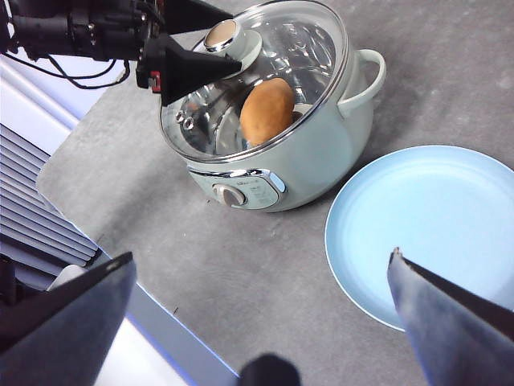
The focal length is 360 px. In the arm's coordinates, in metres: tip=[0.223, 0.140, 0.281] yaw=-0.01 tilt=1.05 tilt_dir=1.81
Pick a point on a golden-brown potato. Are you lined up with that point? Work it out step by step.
Golden-brown potato: pixel (267, 109)
Going straight down, the gripper lands at: (372, 379)
Offset right in the picture ≈ -0.062 m
Offset up in the picture ≈ 0.274 m
Picture right, in the arm's axes = (cos(yaw), sin(yaw)) = (cos(-0.01), sin(-0.01)) = (1.000, -0.010)
Picture up, in the arm's axes = (-sin(yaw), cos(yaw)) = (0.010, 1.000)
Move = offset right * picture right + offset up * picture up = -0.062 * (1.000, -0.010) + 0.274 * (0.010, 1.000) = (-0.059, 0.275) m
New position = tip + move = (0.223, 0.140) + (-0.059, 0.275) = (0.164, 0.415) m
Length of the move = sqrt((-0.059)^2 + 0.275^2) = 0.281 m
Lined up (within 0.02 m)? 0.281 >= 0.02, so no
